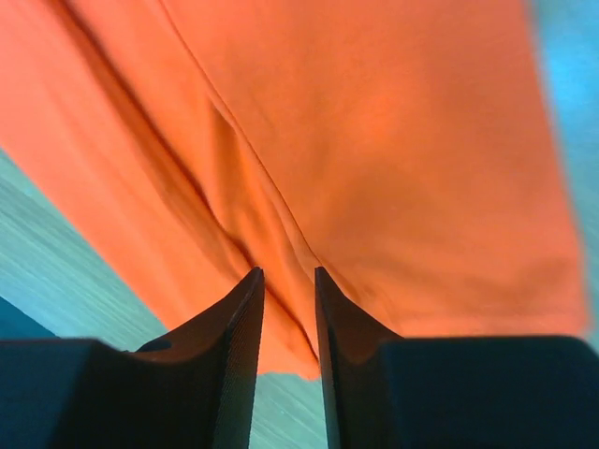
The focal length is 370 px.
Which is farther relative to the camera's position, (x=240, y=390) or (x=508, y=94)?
(x=508, y=94)

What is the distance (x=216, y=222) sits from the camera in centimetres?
19.1

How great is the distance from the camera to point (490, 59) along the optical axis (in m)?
0.117

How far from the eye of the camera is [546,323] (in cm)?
16.8

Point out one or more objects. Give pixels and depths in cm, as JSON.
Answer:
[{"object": "orange-red cloth", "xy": [393, 140], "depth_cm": 14.1}]

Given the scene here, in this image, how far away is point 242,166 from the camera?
6.63 inches

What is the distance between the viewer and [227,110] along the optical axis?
0.151 m

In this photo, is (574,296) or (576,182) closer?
(576,182)

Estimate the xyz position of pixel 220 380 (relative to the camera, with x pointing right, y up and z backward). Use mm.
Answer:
(-16, -30, -72)

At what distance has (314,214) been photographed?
0.170 meters

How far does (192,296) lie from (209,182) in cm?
8.3

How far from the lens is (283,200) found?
0.171m

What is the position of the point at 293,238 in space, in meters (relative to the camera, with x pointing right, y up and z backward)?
(-0.004, -0.006, -0.180)

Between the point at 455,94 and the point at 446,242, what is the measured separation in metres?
0.062

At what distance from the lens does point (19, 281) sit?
0.280m

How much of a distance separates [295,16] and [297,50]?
1.1cm

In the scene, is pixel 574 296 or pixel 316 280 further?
pixel 574 296

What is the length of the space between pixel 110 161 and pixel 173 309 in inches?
4.14
